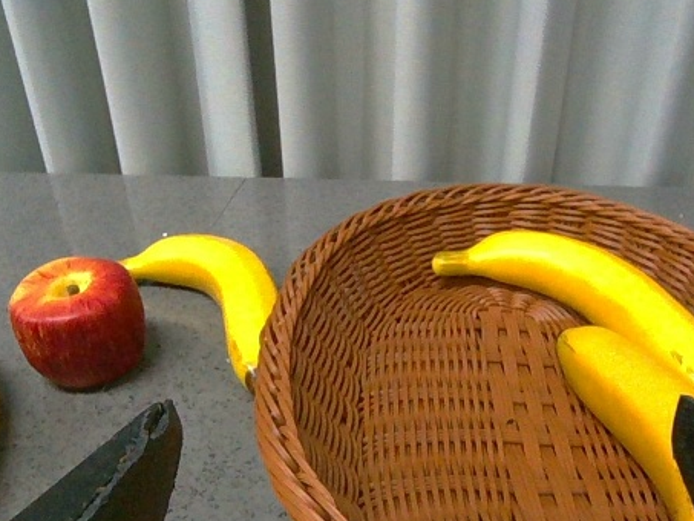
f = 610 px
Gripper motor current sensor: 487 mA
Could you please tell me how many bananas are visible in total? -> There are three bananas visible.
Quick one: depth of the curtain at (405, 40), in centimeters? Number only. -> 57.9
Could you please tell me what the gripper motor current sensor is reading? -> It reads 487 mA.
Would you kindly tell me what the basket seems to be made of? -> It seems to be made of woven brown wicker or a similar material.
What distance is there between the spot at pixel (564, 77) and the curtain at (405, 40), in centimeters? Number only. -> 16.3
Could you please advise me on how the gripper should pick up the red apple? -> Please close the gripper gently around its sides so that it doesn't get bruised or roll away.
